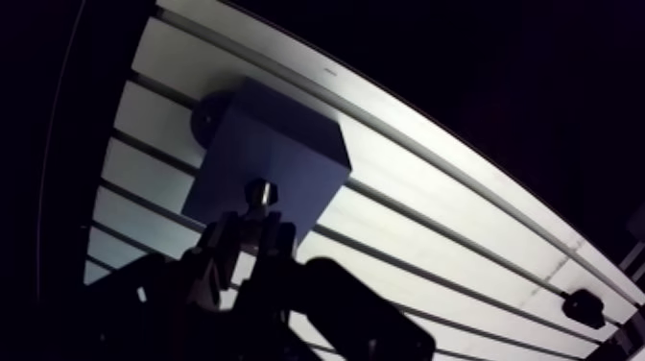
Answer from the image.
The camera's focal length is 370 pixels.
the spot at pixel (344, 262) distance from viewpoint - 32.8 centimeters
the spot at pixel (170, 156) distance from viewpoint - 27.3 centimeters
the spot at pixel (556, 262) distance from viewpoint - 35.3 centimeters
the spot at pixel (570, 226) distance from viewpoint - 32.6 centimeters
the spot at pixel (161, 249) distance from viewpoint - 31.3 centimeters
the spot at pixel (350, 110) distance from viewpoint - 26.3 centimeters
